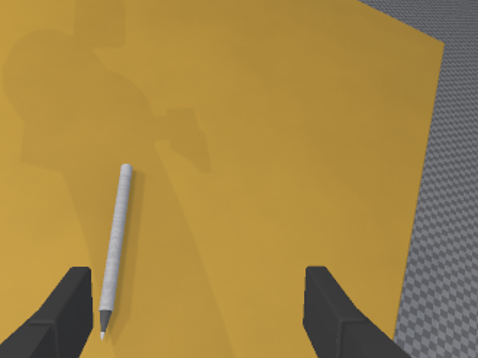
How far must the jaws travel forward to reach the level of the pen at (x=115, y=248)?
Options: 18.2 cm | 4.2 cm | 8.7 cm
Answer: 8.7 cm
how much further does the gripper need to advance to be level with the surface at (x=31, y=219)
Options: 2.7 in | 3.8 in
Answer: 3.8 in
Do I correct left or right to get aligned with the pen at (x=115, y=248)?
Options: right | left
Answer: left
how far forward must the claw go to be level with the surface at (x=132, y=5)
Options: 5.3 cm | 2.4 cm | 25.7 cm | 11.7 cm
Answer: 25.7 cm
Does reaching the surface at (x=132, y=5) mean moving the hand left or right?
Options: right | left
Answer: left
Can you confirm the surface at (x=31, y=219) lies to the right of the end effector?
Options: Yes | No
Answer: No
